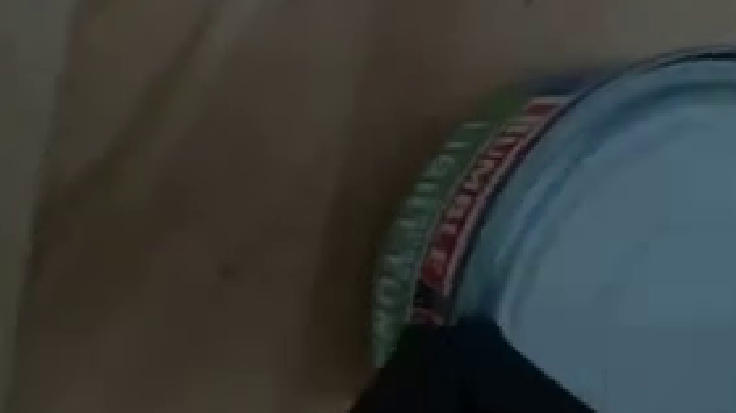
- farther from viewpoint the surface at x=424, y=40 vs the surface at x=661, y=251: The surface at x=424, y=40
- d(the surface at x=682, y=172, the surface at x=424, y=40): 4.8 cm
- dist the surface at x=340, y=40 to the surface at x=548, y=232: 4.9 cm
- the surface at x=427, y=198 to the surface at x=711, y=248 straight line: 4.3 cm
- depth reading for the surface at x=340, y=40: 14.2 cm
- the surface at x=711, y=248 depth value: 12.7 cm
